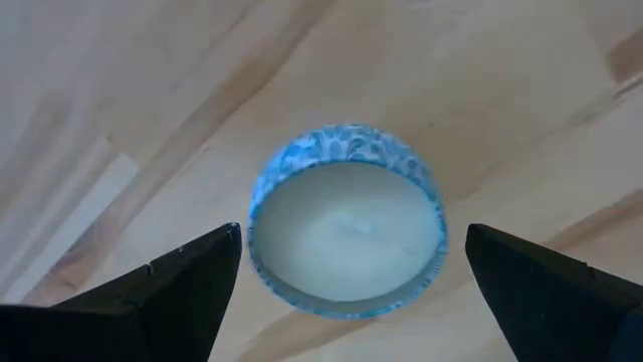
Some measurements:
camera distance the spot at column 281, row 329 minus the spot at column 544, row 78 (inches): 2.4
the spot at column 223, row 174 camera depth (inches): 5.0
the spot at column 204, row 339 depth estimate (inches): 3.2
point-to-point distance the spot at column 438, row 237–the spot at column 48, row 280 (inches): 7.1
